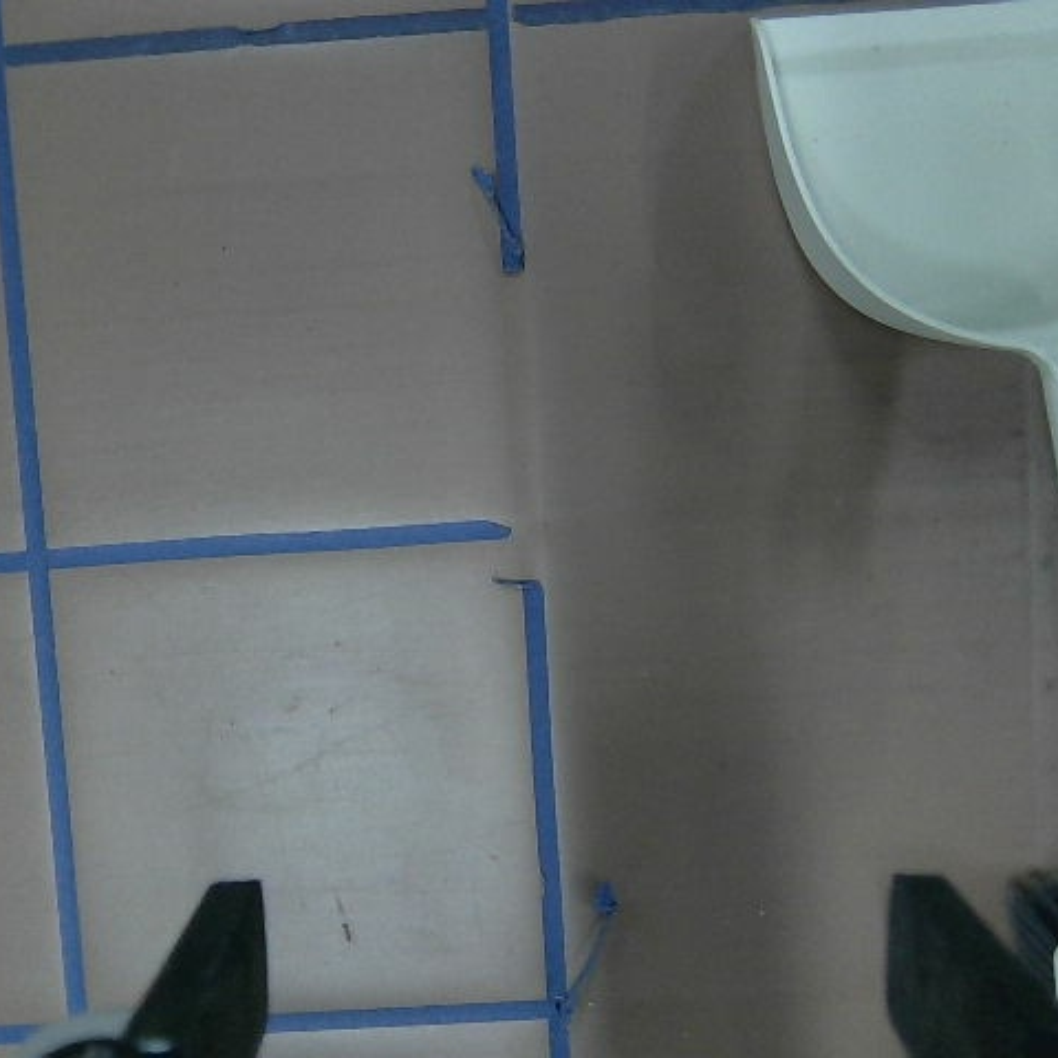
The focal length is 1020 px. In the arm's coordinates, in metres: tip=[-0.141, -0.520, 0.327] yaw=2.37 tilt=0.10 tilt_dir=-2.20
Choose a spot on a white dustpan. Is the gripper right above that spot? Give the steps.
White dustpan: pixel (992, 164)
Where the gripper would land: (549, 644)
Offset right in the image ≈ 0.214 m
Offset up in the image ≈ 0.222 m
Image right, in the arm's axes = (cos(yaw), sin(yaw)) = (cos(2.37), sin(2.37)) = (-0.717, 0.697)
Image up, in the arm's axes = (-sin(yaw), cos(yaw)) = (-0.697, -0.717)
Move = offset right × image right + offset up × image up = 0.214 × (-0.717, 0.697) + 0.222 × (-0.697, -0.717) = (-0.308, -0.010) m
Target = tip + move = (-0.141, -0.520) + (-0.308, -0.010) = (-0.449, -0.530) m
Length of the move = √((-0.308)² + (-0.010)²) = 0.308 m
Lined up (within 0.02 m)? 0.308 ≥ 0.02, so no
